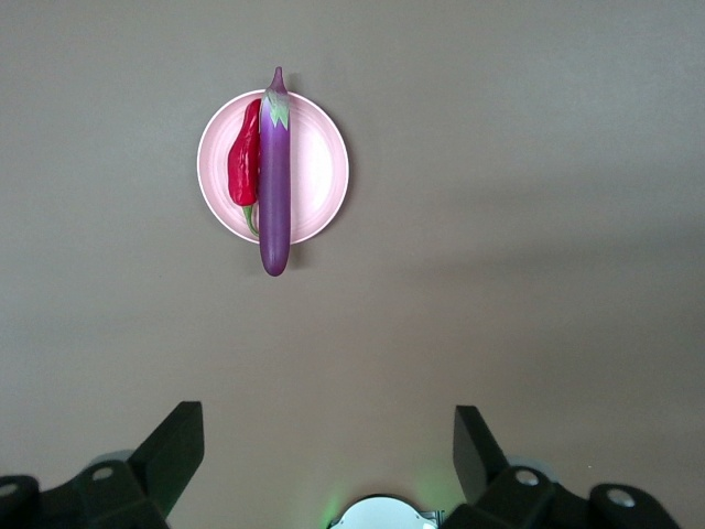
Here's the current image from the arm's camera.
The spot at pixel (x=650, y=439) has a depth from the camera of 65.8 centimeters.
The distance between the camera and the spot at pixel (x=154, y=357) comes out to 65.4 centimeters.
The z-distance from the camera to the spot at pixel (x=514, y=43) is 52.5 centimeters.
